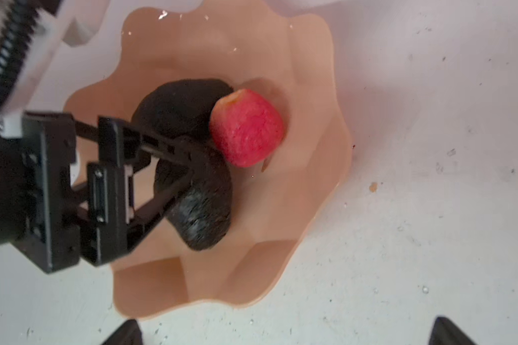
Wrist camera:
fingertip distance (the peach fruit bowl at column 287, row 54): 0.22 m.
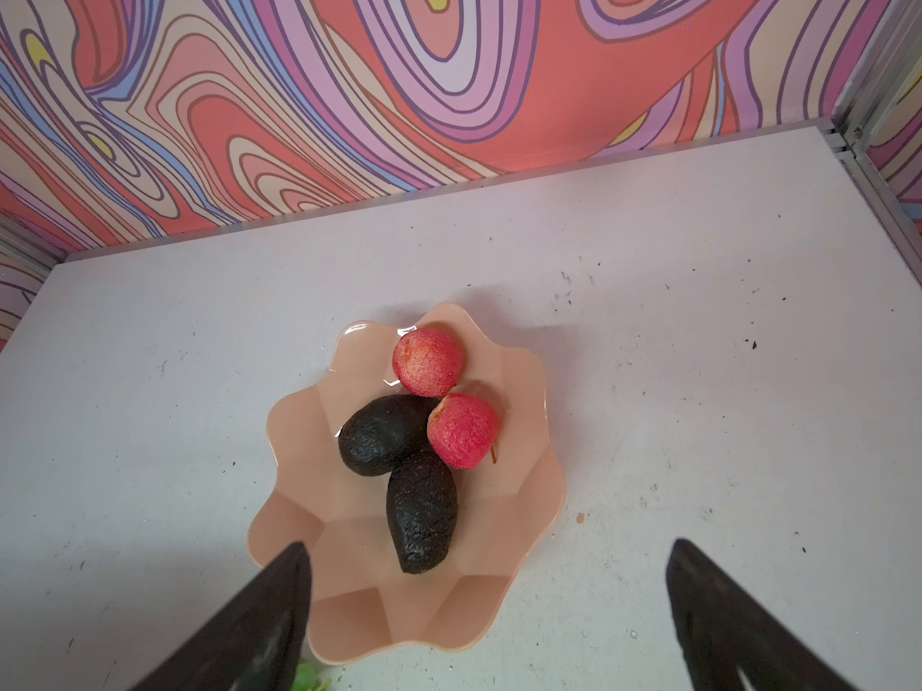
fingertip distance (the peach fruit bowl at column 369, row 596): 0.25 m.
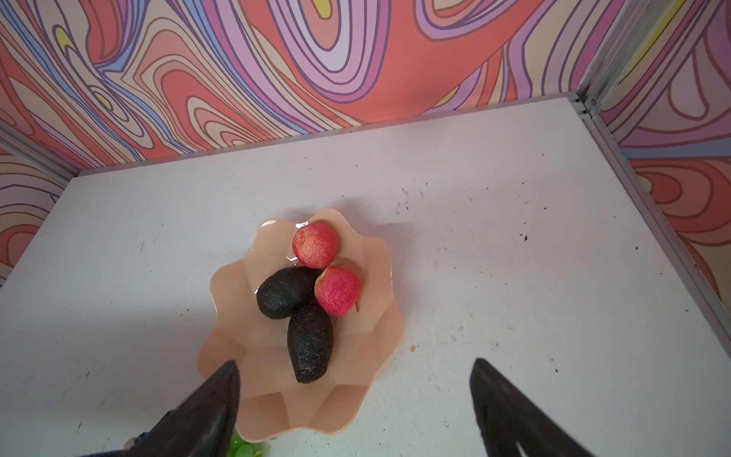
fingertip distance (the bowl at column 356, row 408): 0.19 m.
